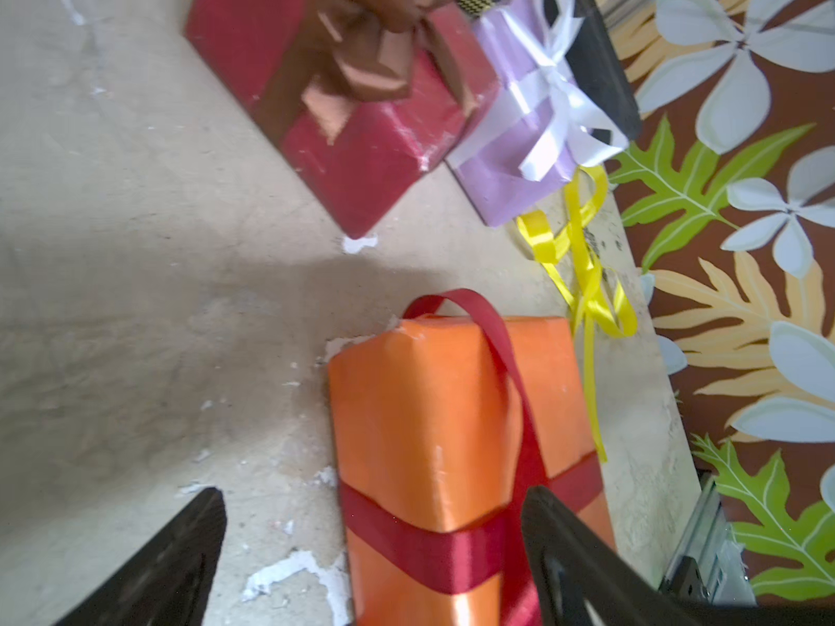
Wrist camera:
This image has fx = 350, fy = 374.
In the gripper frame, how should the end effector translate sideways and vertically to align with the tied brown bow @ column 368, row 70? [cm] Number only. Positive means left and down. [0.4, -10.4]
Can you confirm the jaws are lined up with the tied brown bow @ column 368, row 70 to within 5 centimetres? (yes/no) no
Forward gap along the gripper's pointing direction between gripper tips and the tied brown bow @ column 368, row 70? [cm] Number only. 10.0
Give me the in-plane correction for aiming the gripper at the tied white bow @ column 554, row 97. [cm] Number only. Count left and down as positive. [-13.4, -10.3]
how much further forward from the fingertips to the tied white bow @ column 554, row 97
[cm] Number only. 24.6
